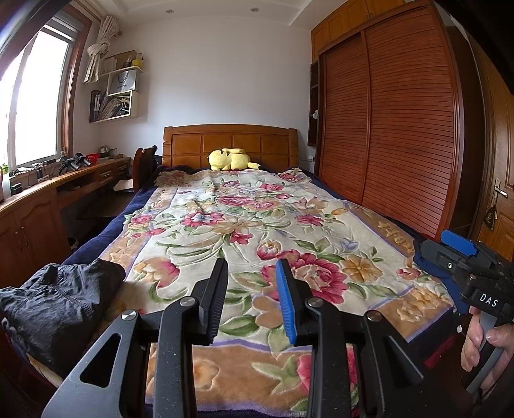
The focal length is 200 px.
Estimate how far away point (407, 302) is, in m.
0.398
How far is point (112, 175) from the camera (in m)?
1.515
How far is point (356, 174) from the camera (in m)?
1.275
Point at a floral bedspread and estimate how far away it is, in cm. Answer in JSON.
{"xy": [252, 218], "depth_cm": 95.1}
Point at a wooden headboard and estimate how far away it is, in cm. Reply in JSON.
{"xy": [272, 147], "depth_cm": 200.2}
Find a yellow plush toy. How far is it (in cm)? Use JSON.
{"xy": [229, 159], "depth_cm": 173.6}
